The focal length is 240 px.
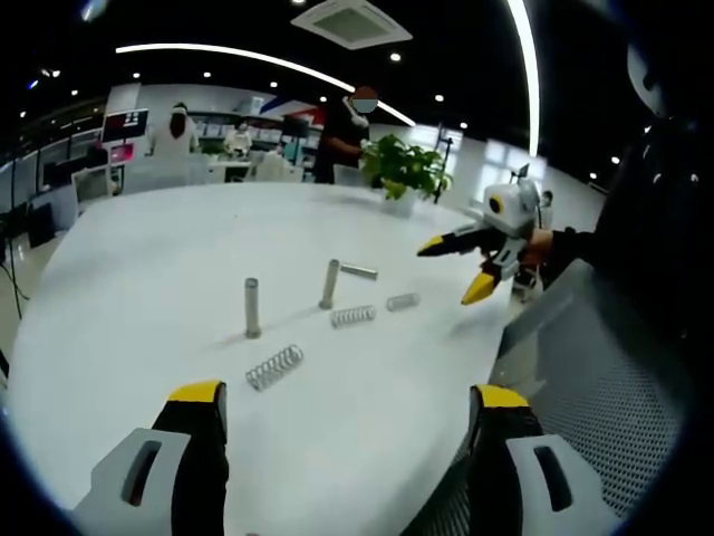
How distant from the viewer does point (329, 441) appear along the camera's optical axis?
0.437 feet

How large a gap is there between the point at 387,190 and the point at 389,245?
1.498 feet

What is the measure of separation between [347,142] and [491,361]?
1.672 metres

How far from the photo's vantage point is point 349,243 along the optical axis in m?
0.492

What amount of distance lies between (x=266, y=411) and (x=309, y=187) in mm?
1286

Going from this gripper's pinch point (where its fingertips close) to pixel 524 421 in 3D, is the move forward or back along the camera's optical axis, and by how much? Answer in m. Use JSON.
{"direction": "back", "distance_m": 0.054}

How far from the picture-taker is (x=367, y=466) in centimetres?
12.1

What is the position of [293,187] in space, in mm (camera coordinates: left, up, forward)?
(321, 473, 1156)

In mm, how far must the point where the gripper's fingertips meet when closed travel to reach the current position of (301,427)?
66

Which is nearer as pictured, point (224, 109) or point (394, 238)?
point (394, 238)

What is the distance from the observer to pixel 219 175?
233.4cm

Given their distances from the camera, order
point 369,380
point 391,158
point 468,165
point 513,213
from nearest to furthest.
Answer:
point 369,380 → point 513,213 → point 391,158 → point 468,165

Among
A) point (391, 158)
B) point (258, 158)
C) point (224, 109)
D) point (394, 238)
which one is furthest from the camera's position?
point (224, 109)

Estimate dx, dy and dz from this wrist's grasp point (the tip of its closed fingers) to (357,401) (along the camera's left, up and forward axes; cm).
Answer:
(0.1, -4.1, 5.5)

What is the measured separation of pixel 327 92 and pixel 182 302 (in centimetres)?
547.6

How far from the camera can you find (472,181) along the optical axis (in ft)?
13.712

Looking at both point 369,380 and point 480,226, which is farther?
point 480,226

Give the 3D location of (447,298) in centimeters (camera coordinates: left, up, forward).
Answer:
(-15.2, -3.6, 36.5)

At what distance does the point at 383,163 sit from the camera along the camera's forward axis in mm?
879

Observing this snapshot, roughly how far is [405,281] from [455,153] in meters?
5.072

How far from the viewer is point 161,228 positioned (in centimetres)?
37.2

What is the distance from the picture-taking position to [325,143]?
1548mm

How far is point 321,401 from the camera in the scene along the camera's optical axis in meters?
0.164

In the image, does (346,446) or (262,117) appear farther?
(262,117)

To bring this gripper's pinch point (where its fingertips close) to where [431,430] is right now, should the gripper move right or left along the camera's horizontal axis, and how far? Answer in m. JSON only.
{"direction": "right", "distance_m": 0.057}

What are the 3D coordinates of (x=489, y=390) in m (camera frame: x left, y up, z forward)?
(-0.063, -0.053, 0.088)

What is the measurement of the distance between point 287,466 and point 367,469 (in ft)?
0.172
